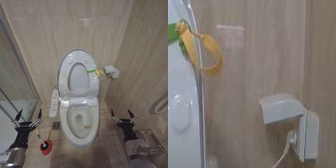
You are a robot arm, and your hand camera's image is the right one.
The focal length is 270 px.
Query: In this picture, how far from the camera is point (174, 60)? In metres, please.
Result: Roughly 0.483 m from the viewpoint.
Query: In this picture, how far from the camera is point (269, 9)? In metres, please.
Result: Roughly 0.838 m from the viewpoint.
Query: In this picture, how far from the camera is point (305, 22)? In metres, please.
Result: Roughly 0.853 m from the viewpoint.
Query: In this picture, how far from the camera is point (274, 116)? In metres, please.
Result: Roughly 0.703 m from the viewpoint.
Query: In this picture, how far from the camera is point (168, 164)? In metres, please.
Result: Roughly 0.432 m from the viewpoint.
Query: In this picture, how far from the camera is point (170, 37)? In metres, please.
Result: Roughly 0.488 m from the viewpoint.
